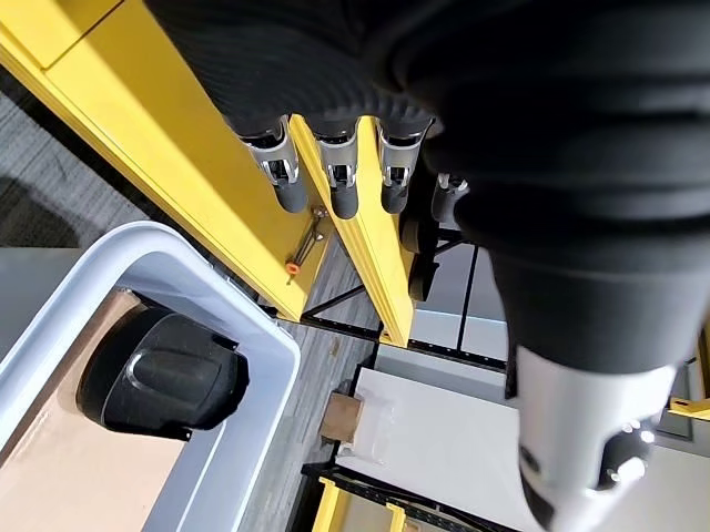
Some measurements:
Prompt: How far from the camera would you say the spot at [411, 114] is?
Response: About 0.098 m from the camera.

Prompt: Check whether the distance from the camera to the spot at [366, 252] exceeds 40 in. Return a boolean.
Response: False

